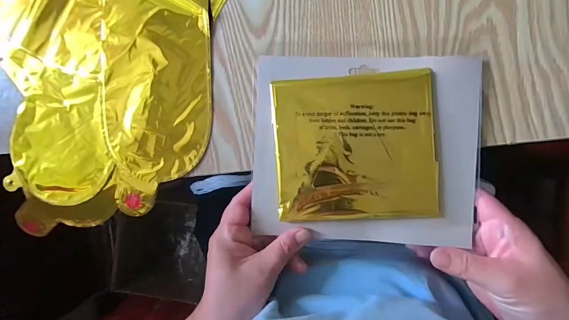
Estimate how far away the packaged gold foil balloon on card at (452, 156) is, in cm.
28.7
